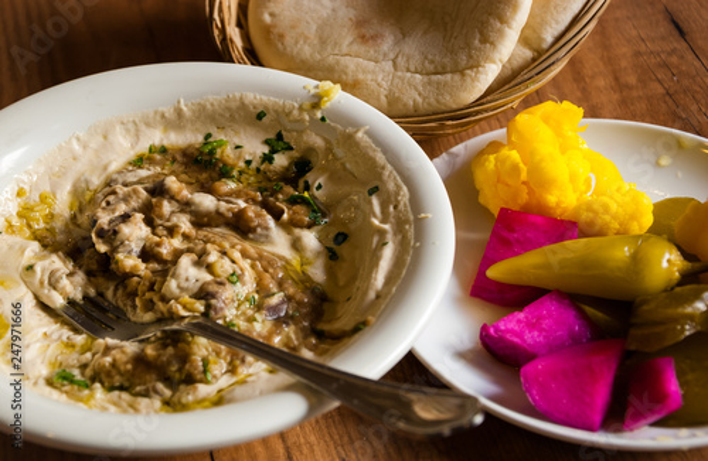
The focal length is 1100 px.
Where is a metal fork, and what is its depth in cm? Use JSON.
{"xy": [312, 374], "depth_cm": 39.5}
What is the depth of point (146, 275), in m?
0.449
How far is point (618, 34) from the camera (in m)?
0.654
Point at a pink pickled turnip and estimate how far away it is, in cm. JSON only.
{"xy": [538, 330], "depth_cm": 46.8}
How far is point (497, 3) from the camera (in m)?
0.534
